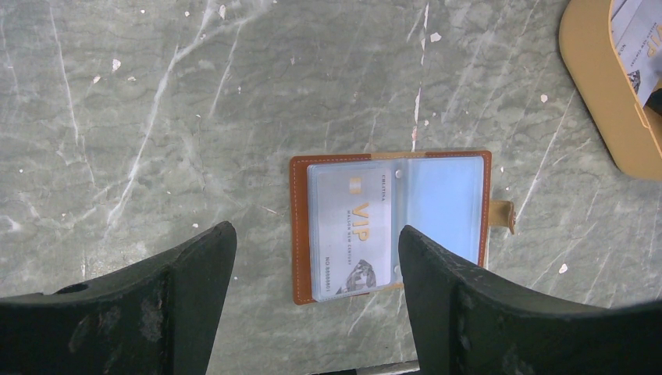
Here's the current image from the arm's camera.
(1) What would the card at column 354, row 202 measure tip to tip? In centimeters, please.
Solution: 8.7 cm.
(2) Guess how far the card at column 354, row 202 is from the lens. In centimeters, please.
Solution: 22.8 cm.
